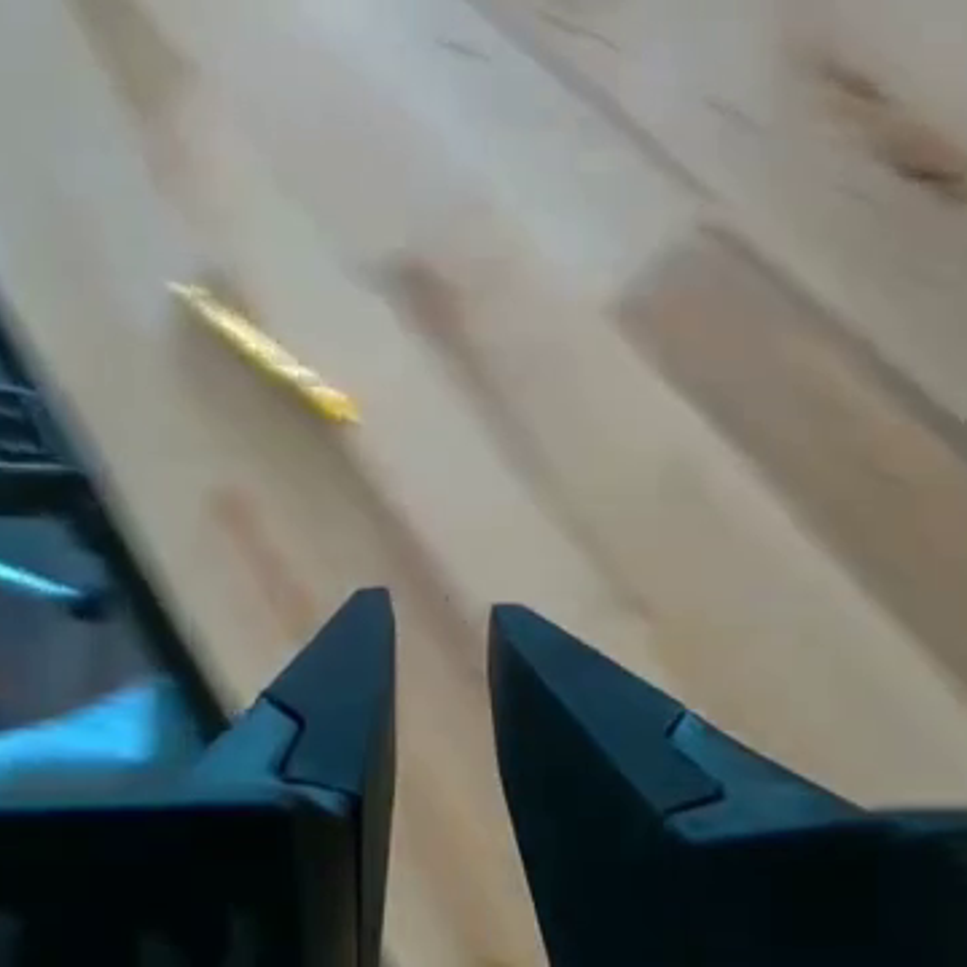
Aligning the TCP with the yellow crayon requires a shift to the left.
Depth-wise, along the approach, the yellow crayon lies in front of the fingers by 212mm.
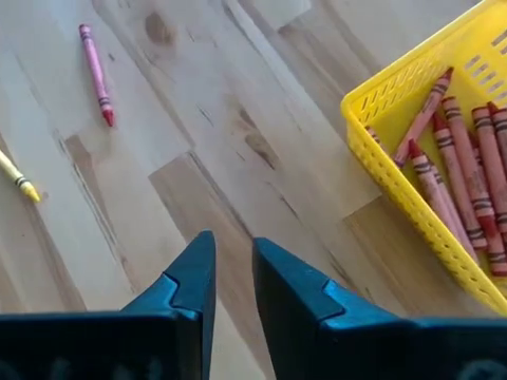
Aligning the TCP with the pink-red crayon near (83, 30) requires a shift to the left.
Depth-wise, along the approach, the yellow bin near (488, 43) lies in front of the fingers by 126mm.
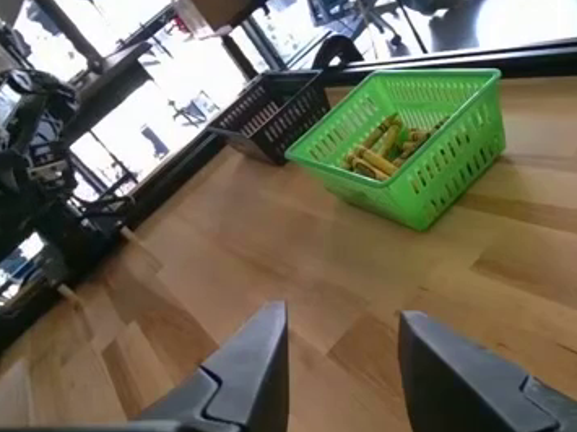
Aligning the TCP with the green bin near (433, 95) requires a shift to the right.
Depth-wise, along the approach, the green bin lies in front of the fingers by 323mm.
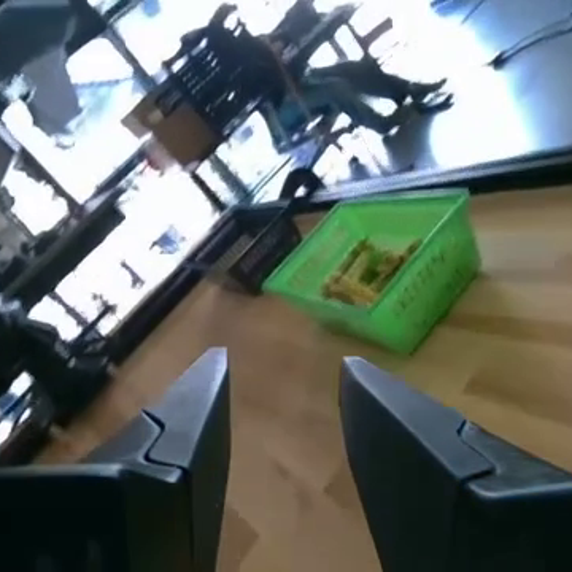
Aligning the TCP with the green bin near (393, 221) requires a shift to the right.
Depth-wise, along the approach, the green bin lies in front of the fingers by 314mm.
